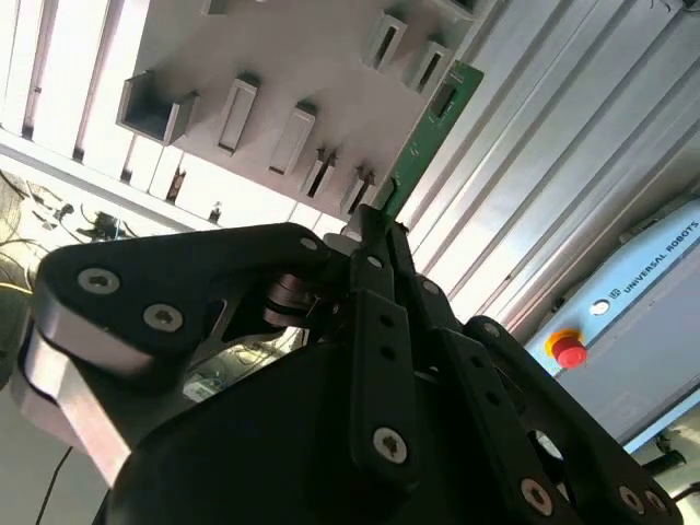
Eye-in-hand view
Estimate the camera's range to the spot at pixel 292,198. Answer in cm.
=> ~37.2 cm
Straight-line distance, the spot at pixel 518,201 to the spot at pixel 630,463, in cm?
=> ~32.0 cm
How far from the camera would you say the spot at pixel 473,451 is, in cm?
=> ~7.6 cm
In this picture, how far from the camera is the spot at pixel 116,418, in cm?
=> ~6.6 cm
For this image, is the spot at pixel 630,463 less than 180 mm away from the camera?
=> Yes
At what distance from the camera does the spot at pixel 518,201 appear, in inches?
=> ~15.1 in
